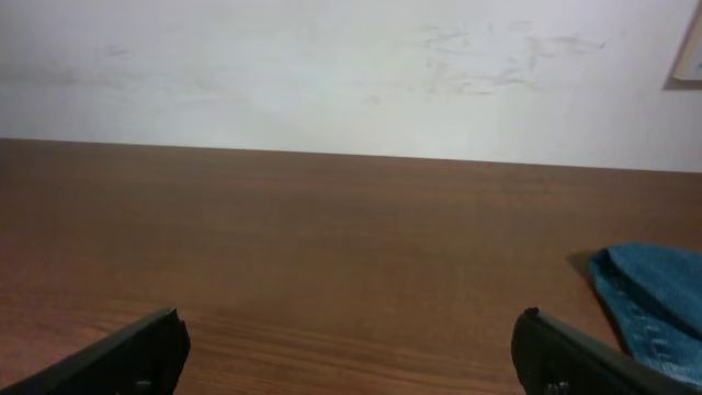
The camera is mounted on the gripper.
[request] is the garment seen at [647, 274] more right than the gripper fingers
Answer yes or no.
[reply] Yes
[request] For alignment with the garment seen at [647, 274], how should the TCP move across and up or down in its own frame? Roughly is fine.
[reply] 10 inches right and 5 inches down
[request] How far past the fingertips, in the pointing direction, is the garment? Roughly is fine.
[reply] 7 inches
